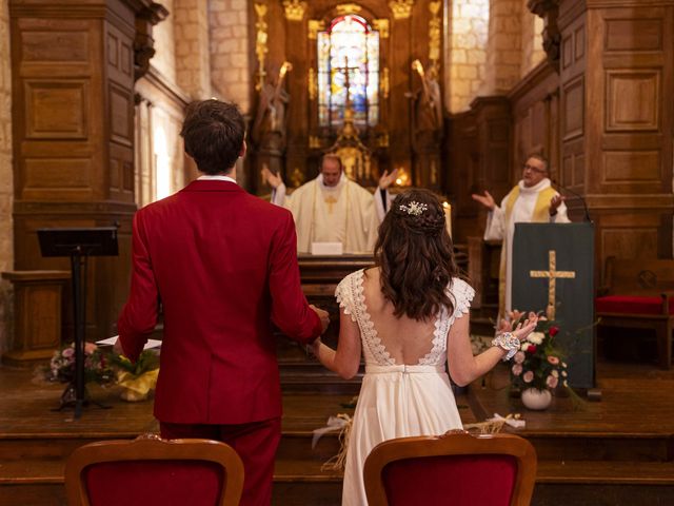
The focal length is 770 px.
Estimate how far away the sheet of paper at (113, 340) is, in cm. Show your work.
Opposite edges: (97, 341), (161, 345)
Physical span ≈ 30.3 cm
Span in the image = √((161 − 97)² + (345 − 341)²) = 64 px
Distance = focal length × physical span ÷ span in the image = 770 × 30.3 ÷ 64 = 364.5 cm
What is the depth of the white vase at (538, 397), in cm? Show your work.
Opposite edges: (521, 399), (552, 399)
Physical span ≈ 19.6 cm
Span in the image = 552 − 521 = 31 px
Distance = focal length × physical span ÷ span in the image = 770 × 19.6 ÷ 31 = 486.8 cm
